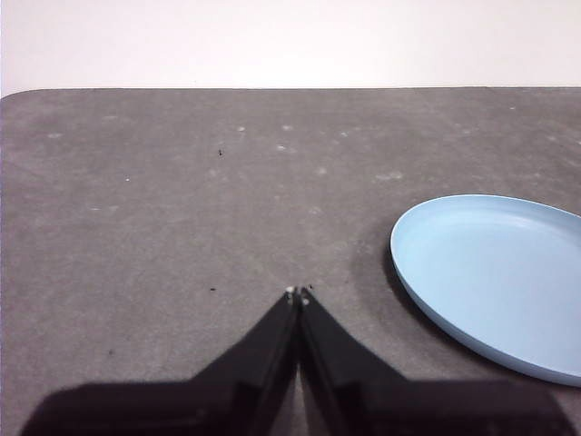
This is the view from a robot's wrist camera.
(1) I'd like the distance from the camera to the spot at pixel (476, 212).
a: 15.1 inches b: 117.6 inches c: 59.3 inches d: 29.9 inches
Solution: a
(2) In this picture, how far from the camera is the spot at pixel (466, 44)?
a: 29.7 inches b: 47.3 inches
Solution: a
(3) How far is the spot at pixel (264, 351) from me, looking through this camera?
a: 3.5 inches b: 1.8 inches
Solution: a
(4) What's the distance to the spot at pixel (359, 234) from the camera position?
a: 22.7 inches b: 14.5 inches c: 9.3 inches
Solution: b
